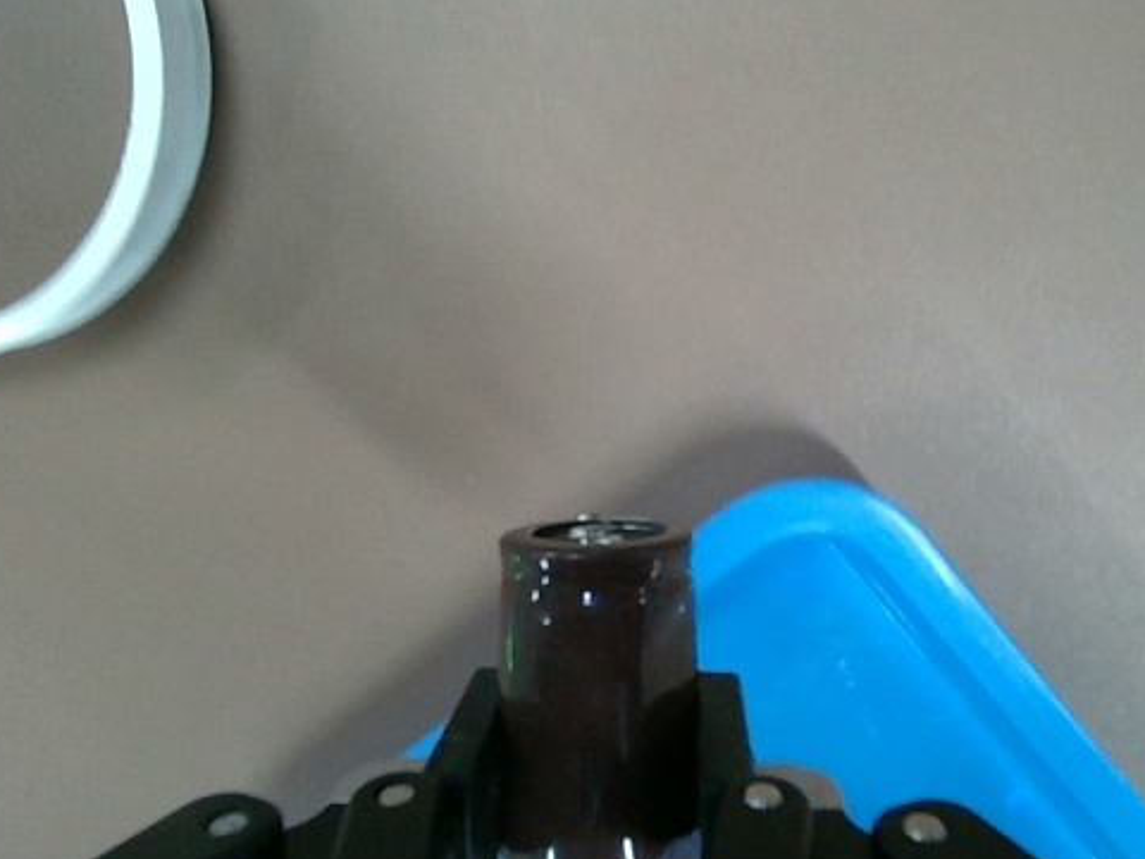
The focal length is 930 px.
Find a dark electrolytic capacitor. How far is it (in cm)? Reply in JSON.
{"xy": [597, 621], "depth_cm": 12.9}
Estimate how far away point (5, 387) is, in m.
0.267
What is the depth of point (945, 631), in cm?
24.7
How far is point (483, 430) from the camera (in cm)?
26.7
